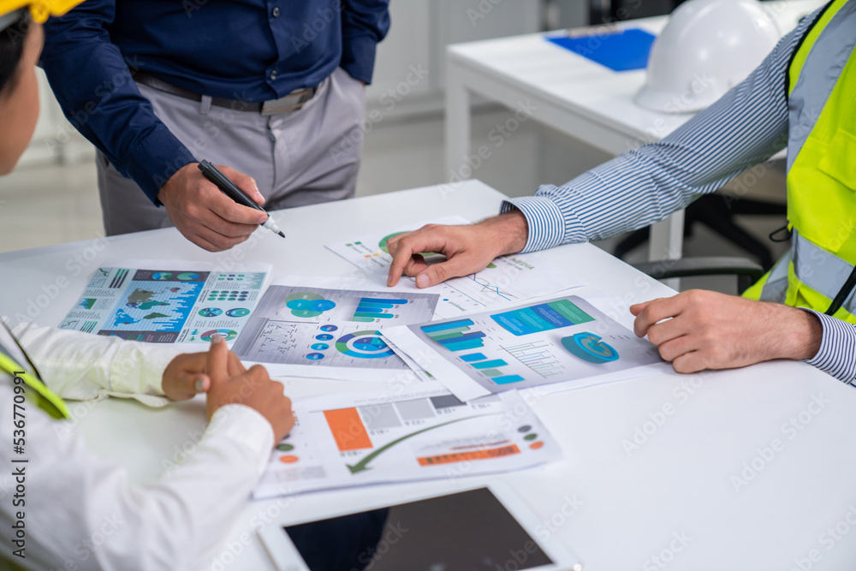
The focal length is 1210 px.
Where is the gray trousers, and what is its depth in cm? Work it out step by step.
Position in the image: (252, 150)
Opposite edges: (98, 183), (360, 127)
Apparent span = sqrt((360 - 98)^2 + (183 - 127)^2) = 268 px
Actual span ≈ 42.4 cm
Distance = focal length * actual span / apparent span = 1210 * 42.4 / 268 = 191.4 cm
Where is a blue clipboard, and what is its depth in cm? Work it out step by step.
Position in the image: (612, 48)
Opposite edges: (547, 39), (650, 50)
Apparent span = sqrt((650 - 547)^2 + (50 - 39)^2) = 104 px
Actual span ≈ 21.6 cm
Distance = focal length * actual span / apparent span = 1210 * 21.6 / 104 = 251.3 cm
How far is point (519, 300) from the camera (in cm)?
150.3
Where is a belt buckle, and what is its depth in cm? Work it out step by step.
Position in the image: (288, 102)
Opposite edges: (259, 112), (314, 92)
Apparent span = sqrt((314 - 259)^2 + (112 - 92)^2) = 59 px
Actual span ≈ 9.1 cm
Distance = focal length * actual span / apparent span = 1210 * 9.1 / 59 = 186.6 cm
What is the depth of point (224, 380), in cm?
129.1
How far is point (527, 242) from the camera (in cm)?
162.0
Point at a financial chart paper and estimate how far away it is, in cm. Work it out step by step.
Position in the image: (167, 301)
Opposite edges: (66, 315), (259, 296)
Apparent span = sqrt((259 - 66)^2 + (315 - 296)^2) = 194 px
Actual span ≈ 23.9 cm
Distance = focal length * actual span / apparent span = 1210 * 23.9 / 194 = 149.1 cm
